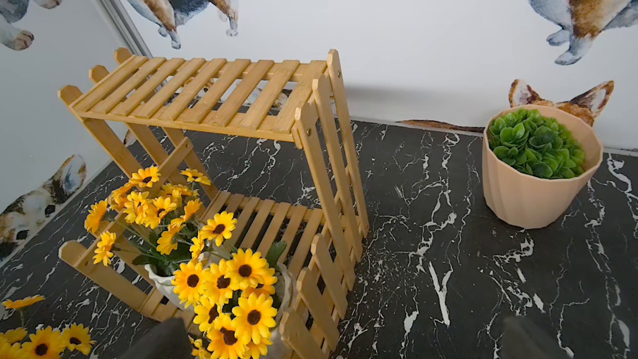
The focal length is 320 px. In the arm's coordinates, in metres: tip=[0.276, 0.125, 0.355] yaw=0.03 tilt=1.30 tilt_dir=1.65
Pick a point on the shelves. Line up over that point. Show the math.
Shelves: at (216, 96)
Spot straight below the gripper: below the picture
Gap right in the picture ~ -0.141 m
Gap up in the picture ~ 0.231 m
Picture right, in the arm's axes = (cos(yaw), sin(yaw)) = (cos(0.03), sin(0.03)) = (1.000, 0.030)
Picture up, in the arm's axes = (-sin(yaw), cos(yaw)) = (-0.030, 1.000)
Move = gap right * picture right + gap up * picture up = -0.141 * (1.000, 0.030) + 0.231 * (-0.030, 1.000) = (-0.148, 0.227) m
New position = tip + move = (0.276, 0.125) + (-0.148, 0.227) = (0.128, 0.352) m
Distance to move = sqrt((-0.148)**2 + 0.227**2) = 0.271 m
Lined up before moving (within 0.02 m)? 0.271 >= 0.02, so no
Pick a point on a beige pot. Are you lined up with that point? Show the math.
Beige pot: at (528, 201)
Spot straight below the gripper: below the picture
Gap right in the picture ~ 0.191 m
Gap up in the picture ~ 0.230 m
Picture right, in the arm's axes = (cos(yaw), sin(yaw)) = (cos(0.03), sin(0.03)) = (1.000, 0.030)
Picture up, in the arm's axes = (-sin(yaw), cos(yaw)) = (-0.030, 1.000)
Move = gap right * picture right + gap up * picture up = 0.191 * (1.000, 0.030) + 0.230 * (-0.030, 1.000) = (0.184, 0.236) m
New position = tip + move = (0.276, 0.125) + (0.184, 0.236) = (0.460, 0.361) m
Distance to move = sqrt(0.184**2 + 0.236**2) = 0.299 m
Lined up (within 0.02 m)? 0.299 >= 0.02, so no
